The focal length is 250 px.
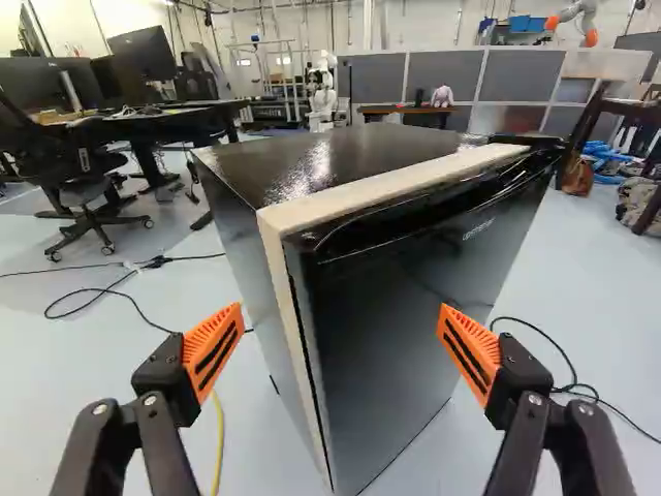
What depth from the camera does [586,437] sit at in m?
0.088

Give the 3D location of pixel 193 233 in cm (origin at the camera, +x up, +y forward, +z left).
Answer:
(19.7, 192.3, 114.5)

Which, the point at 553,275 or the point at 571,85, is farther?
the point at 571,85

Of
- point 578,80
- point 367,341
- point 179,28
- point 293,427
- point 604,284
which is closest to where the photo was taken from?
point 367,341

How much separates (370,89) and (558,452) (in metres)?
3.506

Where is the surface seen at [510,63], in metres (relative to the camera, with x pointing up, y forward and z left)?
(2.197, 2.705, -1.923)

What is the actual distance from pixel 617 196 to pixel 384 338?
325.8 centimetres

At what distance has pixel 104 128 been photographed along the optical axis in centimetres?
145.7

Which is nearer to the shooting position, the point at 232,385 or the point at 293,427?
the point at 293,427

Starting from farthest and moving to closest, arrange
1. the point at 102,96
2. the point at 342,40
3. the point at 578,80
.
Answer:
the point at 342,40, the point at 578,80, the point at 102,96

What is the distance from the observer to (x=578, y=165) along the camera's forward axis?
218.0cm

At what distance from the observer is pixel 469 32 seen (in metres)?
5.415

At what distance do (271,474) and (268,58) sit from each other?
682.1cm

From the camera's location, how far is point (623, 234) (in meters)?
1.713

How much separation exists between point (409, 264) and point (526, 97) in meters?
3.900

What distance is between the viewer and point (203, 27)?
4763 mm

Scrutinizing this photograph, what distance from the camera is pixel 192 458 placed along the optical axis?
72.0 cm

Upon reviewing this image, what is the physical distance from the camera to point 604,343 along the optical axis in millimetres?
1004

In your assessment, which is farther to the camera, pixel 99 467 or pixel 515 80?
pixel 515 80

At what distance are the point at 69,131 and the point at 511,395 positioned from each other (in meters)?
2.140

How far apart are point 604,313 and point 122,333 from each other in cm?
225.2

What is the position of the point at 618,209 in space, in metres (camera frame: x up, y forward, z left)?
(0.388, 1.875, -2.190)

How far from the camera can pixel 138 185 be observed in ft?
9.363
